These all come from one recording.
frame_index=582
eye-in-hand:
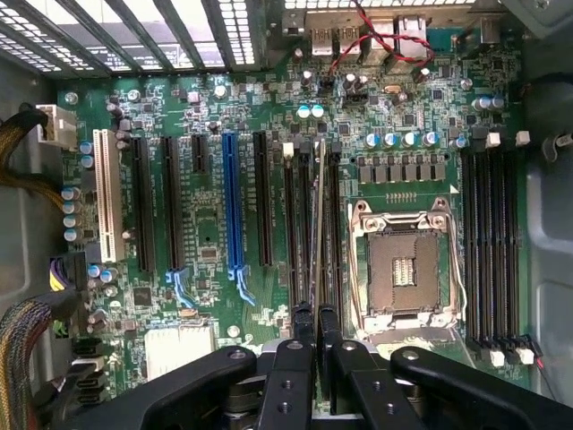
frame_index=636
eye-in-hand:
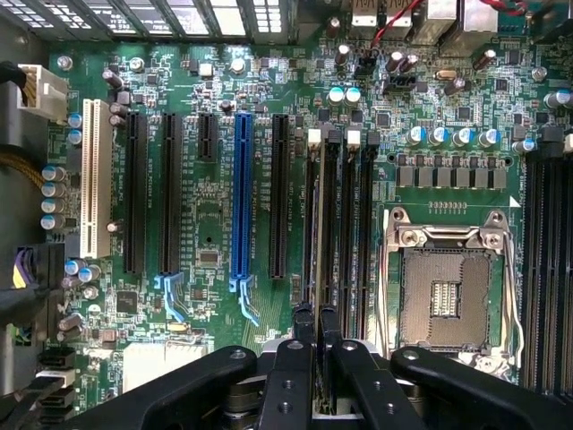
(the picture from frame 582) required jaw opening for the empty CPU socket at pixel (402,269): 4.9 centimetres.
